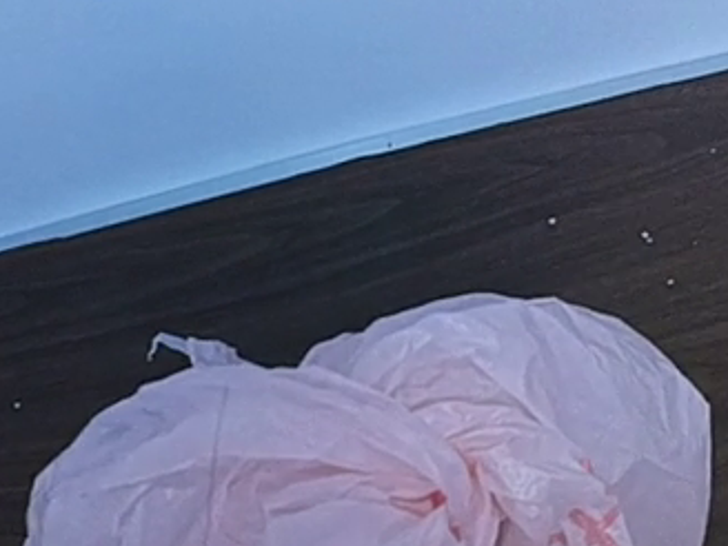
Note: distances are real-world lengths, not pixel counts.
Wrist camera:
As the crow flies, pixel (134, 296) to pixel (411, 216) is 181 mm.
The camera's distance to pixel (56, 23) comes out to 419 mm.
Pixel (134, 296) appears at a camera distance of 457 mm.
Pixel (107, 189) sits 515 mm from the camera.
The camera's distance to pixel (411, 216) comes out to 468 mm.
